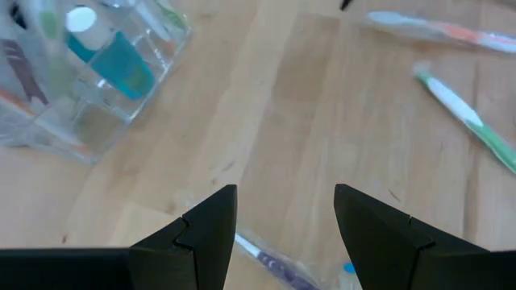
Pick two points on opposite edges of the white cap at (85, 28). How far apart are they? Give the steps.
True size: about 2.3 cm
Opposite edges: (76, 38), (99, 15)
Apparent size = sqrt((99 - 76)^2 + (38 - 15)^2) = 33 px
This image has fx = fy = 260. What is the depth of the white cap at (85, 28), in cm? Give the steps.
Distance from the camera = focal length * true size / apparent size = 260 * 2.3 / 33 = 18.1 cm
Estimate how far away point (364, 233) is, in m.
0.081
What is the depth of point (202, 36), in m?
0.292
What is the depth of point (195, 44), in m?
0.289
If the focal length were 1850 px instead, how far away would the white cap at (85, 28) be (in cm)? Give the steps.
Distance from the camera = focal length * true size / apparent size = 1850 * 2.3 / 33 = 128.9 cm
